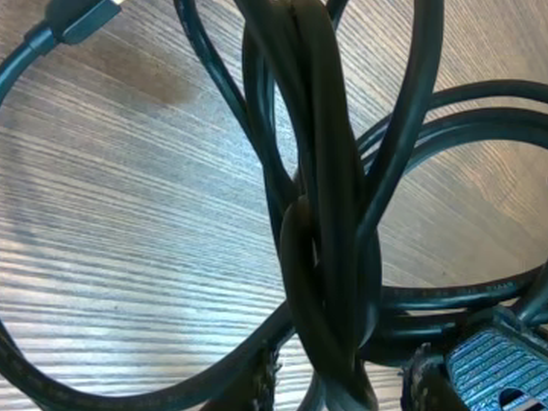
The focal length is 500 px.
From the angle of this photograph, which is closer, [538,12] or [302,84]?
[302,84]

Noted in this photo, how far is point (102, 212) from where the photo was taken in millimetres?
232

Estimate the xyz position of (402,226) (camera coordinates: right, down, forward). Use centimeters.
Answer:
(9.8, 1.6, 36.6)

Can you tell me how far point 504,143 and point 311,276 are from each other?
353 mm

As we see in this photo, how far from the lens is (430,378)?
80mm

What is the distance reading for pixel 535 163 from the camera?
17.00 inches

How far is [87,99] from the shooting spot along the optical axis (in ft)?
0.665

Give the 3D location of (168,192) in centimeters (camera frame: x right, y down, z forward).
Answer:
(-4.9, -0.6, 24.4)

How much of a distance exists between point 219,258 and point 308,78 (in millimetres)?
205

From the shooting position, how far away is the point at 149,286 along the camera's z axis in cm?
26.9

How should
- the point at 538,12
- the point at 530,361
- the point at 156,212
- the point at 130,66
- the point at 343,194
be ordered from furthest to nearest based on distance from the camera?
the point at 538,12 → the point at 156,212 → the point at 130,66 → the point at 530,361 → the point at 343,194

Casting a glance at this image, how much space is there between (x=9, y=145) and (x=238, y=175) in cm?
10.1

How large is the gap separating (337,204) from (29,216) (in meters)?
0.172

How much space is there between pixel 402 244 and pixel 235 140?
19.0 cm

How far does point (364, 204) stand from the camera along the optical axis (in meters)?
0.087

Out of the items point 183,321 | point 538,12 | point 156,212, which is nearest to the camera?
point 156,212

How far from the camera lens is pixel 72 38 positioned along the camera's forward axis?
16.6cm

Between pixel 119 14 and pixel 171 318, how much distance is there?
0.166 metres

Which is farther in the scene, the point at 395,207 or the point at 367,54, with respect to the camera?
the point at 395,207

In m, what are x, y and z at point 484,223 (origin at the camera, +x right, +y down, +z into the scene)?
(0.198, 0.016, 0.441)

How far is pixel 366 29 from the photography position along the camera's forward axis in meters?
0.252

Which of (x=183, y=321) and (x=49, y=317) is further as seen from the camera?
(x=183, y=321)

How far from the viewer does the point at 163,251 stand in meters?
0.261
